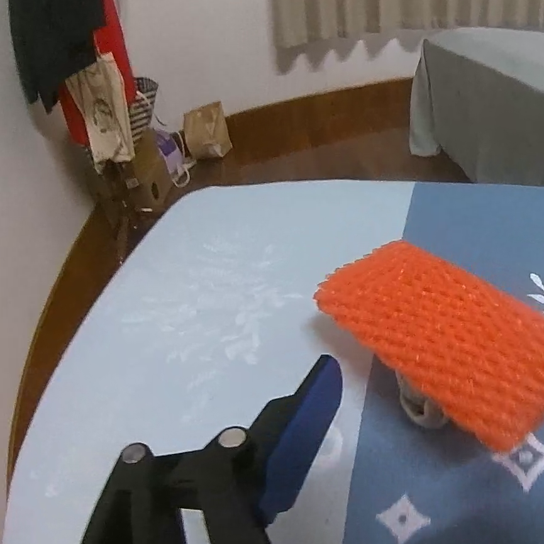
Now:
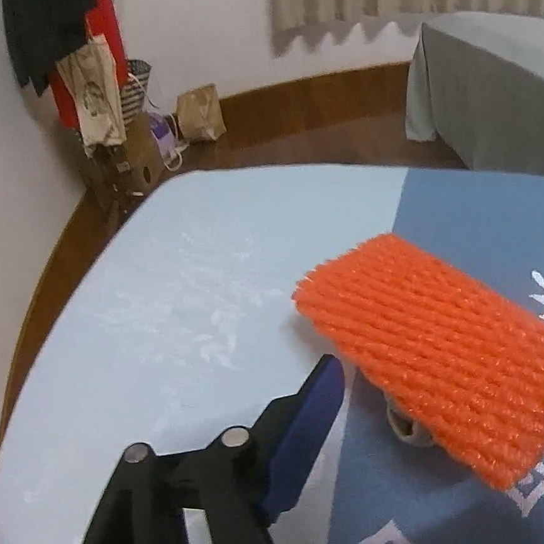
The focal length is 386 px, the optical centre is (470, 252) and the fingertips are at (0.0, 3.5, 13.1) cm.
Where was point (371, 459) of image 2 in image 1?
[386, 438]
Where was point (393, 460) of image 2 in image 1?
[406, 439]
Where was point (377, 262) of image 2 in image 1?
[390, 264]
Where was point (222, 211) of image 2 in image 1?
[239, 223]
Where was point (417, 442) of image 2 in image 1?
[428, 423]
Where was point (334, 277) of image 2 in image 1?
[352, 278]
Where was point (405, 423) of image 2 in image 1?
[416, 406]
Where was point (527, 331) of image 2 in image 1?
[523, 318]
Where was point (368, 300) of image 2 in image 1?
[383, 296]
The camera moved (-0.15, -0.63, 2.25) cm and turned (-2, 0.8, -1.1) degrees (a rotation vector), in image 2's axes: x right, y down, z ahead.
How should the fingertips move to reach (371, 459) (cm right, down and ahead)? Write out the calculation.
In image 1: (386, 438)
Lens distortion: too large to triangulate
Depth by eye ~ 14.8 cm
Right of the camera ~ -4.3 cm
Down from the camera ~ 9.0 cm
Offset = (right, down, depth) - fingertips = (-4.3, 9.0, 14.8) - (0.0, 3.5, 13.1) = (-4.3, 5.5, 1.7) cm
Between the fingers? no
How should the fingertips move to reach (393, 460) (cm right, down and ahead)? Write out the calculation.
In image 1: (406, 439)
Lens distortion: too large to triangulate
Depth by eye ~ 14.8 cm
Right of the camera ~ -3.3 cm
Down from the camera ~ 9.0 cm
Offset = (right, down, depth) - fingertips = (-3.3, 9.0, 14.8) - (0.0, 3.5, 13.1) = (-3.3, 5.5, 1.7) cm
Between the fingers? no
